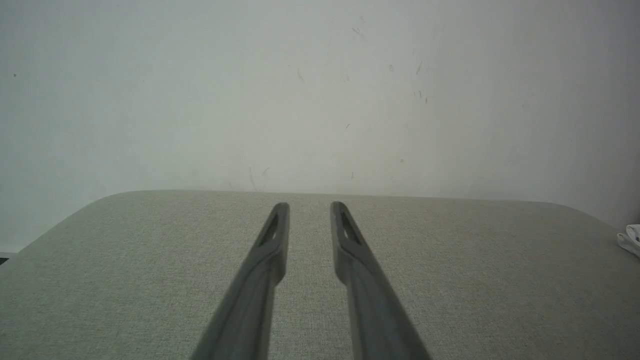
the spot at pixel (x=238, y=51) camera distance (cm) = 50
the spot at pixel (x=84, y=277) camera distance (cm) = 27
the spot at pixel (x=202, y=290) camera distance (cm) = 26
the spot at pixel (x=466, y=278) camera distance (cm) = 29
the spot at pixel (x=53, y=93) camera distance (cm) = 52
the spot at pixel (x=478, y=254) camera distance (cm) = 33
